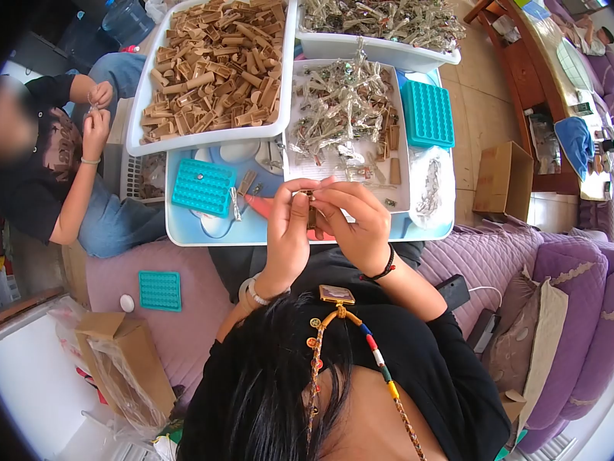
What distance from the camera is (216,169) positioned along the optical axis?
405mm

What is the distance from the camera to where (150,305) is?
19.31 inches

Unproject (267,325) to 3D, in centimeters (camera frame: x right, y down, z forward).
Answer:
(-4.3, 9.9, 23.3)

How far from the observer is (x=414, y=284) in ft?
0.946

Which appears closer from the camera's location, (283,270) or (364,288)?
(283,270)

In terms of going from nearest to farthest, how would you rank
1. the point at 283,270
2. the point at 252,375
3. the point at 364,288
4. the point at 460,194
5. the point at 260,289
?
the point at 252,375, the point at 283,270, the point at 260,289, the point at 364,288, the point at 460,194

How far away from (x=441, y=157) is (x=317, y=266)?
13.06 inches

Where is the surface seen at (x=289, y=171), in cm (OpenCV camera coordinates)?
(-3.1, -10.4, 41.3)

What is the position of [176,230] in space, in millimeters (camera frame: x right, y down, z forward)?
(-263, 0, 424)

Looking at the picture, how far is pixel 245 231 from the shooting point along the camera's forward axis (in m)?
0.421

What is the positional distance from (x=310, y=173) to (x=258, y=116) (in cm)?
14.5

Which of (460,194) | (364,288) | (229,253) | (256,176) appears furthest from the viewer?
(460,194)

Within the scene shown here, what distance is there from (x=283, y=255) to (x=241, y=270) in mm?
240

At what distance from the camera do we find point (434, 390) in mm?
165

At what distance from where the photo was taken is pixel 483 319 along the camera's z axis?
1.646 ft

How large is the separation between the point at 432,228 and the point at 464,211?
783 millimetres

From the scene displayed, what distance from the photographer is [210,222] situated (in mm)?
423

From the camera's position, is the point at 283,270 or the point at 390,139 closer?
the point at 283,270

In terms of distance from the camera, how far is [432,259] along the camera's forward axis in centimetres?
53.7

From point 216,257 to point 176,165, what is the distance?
0.211 metres

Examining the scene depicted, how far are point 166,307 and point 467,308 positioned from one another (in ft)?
2.610

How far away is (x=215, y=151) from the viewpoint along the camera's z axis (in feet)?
1.353
